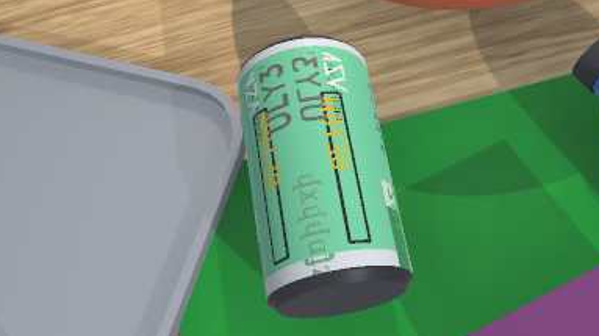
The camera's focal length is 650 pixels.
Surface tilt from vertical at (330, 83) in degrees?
65°
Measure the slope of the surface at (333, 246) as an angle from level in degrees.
3°
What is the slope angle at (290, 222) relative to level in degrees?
26°
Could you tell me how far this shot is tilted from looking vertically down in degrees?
26°
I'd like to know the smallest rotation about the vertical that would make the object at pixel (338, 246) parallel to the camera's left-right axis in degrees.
81°
